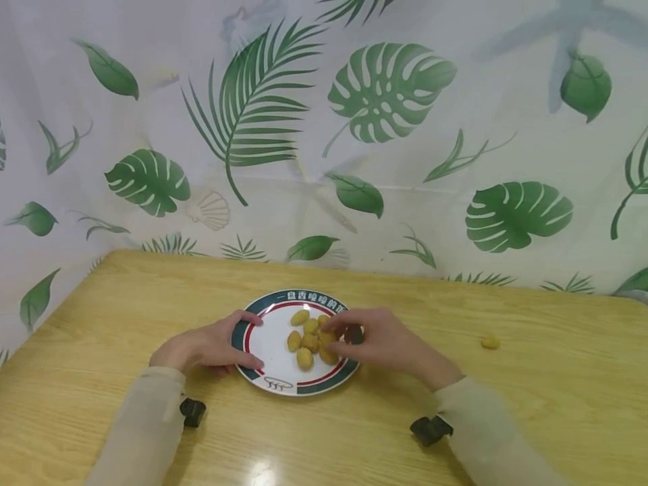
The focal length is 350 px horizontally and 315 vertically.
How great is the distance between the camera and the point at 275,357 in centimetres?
50.5

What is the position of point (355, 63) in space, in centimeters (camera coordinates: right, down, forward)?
(3.8, -24.1, 42.6)

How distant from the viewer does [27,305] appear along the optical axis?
0.506 meters

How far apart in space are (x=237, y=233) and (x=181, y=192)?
0.419 ft

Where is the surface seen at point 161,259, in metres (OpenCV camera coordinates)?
(-0.325, 0.038, 0.677)

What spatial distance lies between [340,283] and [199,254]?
0.290 m

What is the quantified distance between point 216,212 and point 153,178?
0.394 ft

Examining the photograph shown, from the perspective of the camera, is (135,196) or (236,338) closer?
(236,338)

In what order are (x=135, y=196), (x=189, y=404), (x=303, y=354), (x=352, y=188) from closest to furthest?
(x=189, y=404) → (x=303, y=354) → (x=352, y=188) → (x=135, y=196)

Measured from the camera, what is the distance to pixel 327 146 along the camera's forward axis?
501 millimetres

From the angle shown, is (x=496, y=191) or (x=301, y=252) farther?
(x=301, y=252)

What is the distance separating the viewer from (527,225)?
0.559m

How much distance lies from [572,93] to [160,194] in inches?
23.82

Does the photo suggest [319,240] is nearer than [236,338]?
No

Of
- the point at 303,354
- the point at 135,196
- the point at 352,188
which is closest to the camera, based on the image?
the point at 303,354

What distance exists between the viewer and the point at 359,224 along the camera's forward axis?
0.595 metres

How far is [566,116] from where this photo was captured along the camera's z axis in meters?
0.455

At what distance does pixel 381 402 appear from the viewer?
0.464 meters

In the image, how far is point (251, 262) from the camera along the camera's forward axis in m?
0.680

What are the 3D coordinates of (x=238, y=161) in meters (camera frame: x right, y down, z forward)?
(-0.131, -0.137, 0.522)

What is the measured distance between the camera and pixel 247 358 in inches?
18.49

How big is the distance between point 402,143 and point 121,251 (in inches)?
22.89

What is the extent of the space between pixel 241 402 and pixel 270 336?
110 millimetres
